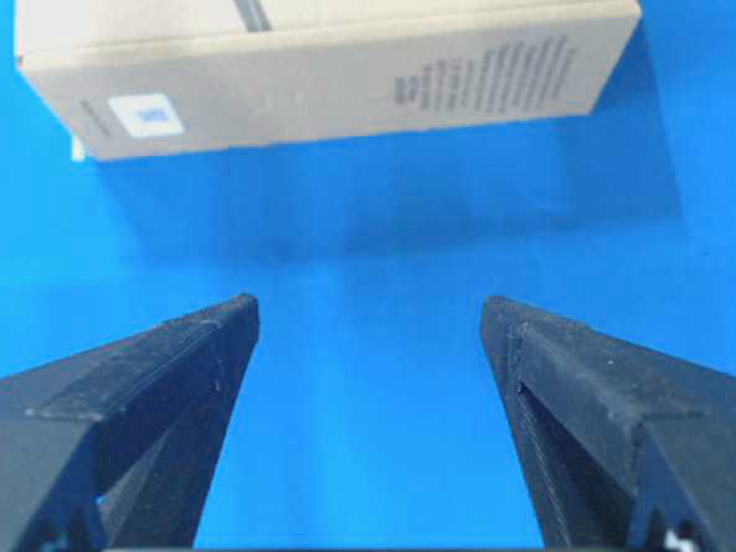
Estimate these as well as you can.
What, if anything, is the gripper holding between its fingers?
The gripper is not holding anything.
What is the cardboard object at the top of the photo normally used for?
Packing or storing things
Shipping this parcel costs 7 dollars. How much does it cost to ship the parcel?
7 dollars
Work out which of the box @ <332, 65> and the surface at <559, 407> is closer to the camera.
the surface at <559, 407>
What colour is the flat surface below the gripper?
Blue
